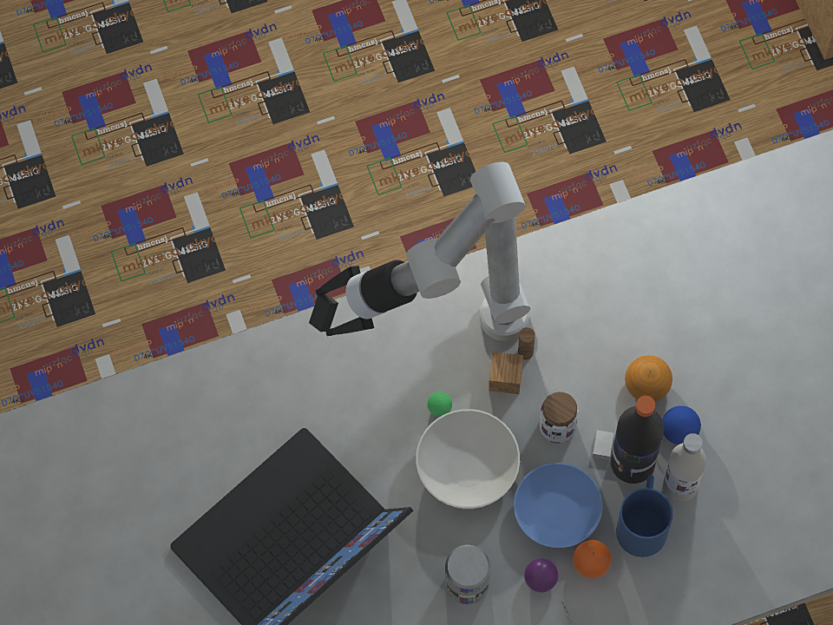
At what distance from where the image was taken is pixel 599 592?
4089 mm

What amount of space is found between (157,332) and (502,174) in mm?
1479

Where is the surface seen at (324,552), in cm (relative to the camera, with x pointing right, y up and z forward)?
(-15.5, -40.1, 410.7)

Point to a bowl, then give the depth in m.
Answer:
(558, 505), 4.140 m

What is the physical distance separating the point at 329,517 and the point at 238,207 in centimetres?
116.4

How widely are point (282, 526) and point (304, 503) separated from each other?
0.182ft

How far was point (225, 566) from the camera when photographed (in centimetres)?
410.1

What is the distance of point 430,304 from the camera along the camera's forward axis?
4.279m

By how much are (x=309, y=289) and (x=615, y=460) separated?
113.8 centimetres

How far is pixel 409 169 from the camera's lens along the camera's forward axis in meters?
5.148

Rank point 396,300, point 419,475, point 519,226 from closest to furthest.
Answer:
point 396,300, point 419,475, point 519,226

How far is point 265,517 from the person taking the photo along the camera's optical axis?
13.555ft

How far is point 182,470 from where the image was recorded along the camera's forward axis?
164.43 inches

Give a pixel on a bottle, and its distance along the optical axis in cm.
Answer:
(685, 469), 400.0 cm

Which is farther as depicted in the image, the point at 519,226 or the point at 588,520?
the point at 519,226

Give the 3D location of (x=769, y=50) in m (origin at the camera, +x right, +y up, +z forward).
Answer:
(0.752, 0.558, 5.236)

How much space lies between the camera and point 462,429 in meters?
4.177

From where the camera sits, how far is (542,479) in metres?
4.143

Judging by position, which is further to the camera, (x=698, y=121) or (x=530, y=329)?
(x=698, y=121)
